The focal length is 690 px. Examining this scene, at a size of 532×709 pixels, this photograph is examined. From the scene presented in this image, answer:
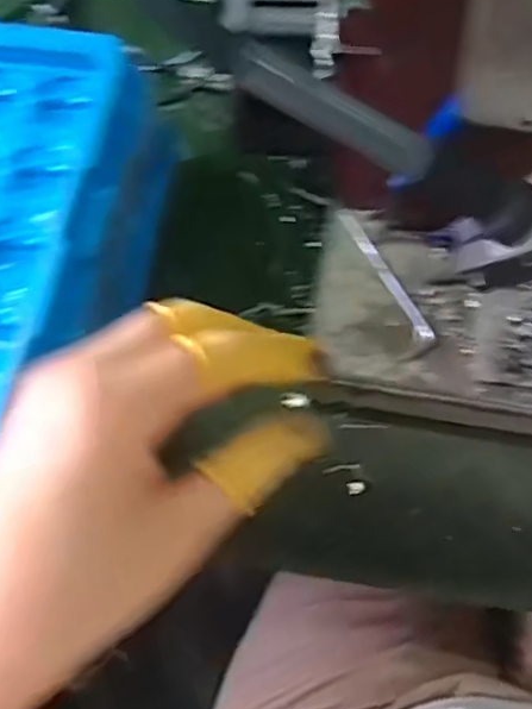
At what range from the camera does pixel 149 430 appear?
0.20 meters

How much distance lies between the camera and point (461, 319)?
13.30 inches

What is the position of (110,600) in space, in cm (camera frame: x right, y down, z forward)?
(-4.3, 7.1, 21.3)

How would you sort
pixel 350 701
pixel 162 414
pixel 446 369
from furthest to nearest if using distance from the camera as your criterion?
1. pixel 350 701
2. pixel 446 369
3. pixel 162 414

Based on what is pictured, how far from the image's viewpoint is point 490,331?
329mm

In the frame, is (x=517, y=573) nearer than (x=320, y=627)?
Yes

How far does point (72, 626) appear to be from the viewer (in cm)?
20.9

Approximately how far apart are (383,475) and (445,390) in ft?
0.22

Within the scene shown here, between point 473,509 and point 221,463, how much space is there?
0.640ft

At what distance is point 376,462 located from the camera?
0.37 meters

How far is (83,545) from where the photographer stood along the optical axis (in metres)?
0.20

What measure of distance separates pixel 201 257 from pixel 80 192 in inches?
5.40

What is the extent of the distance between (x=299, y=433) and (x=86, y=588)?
0.246 feet

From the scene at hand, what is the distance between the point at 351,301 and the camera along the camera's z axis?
1.165 feet

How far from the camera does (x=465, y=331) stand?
334mm

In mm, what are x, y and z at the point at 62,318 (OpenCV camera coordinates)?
(-85, -17, 310)

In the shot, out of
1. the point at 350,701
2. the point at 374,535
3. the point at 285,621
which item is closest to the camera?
the point at 374,535

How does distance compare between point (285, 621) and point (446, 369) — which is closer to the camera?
point (446, 369)

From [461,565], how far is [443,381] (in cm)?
10.3

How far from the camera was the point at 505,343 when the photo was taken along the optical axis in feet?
1.06

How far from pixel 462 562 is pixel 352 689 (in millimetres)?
182

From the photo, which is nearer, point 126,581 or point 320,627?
point 126,581

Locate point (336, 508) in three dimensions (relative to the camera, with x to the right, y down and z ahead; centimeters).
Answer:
(3.9, 8.1, 36.9)
